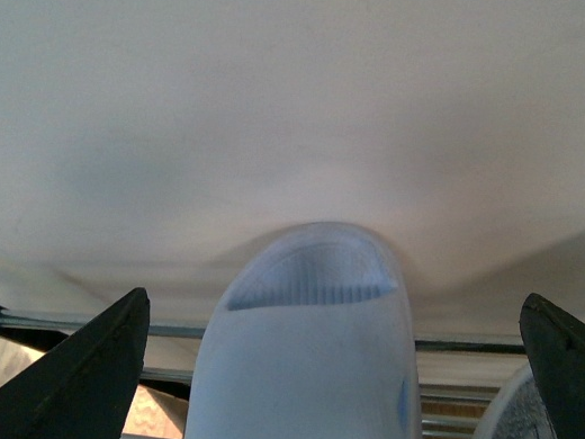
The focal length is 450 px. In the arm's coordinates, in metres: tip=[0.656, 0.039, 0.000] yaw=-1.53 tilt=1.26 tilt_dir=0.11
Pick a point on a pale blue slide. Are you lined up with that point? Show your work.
Pale blue slide: at (305, 384)
Where the gripper would land, going straight down: (366, 403)
Error right in the image ≈ -0.020 m
Error up in the image ≈ 0.006 m
Image right, in the arm's axes = (cos(yaw), sin(yaw)) = (cos(-1.53), sin(-1.53)) = (0.041, -0.999)
Image up, in the arm's axes = (-sin(yaw), cos(yaw)) = (0.999, 0.041)
Move = error right · image right + error up · image up = -0.020 · (0.041, -0.999) + 0.006 · (0.999, 0.041) = (0.005, 0.020) m
Target = tip + move = (0.656, 0.039) + (0.005, 0.020) = (0.661, 0.059) m
Length of the move = √(0.005² + 0.020²) = 0.021 m
Lined up (within 0.02 m)? 0.021 ≥ 0.02, so no
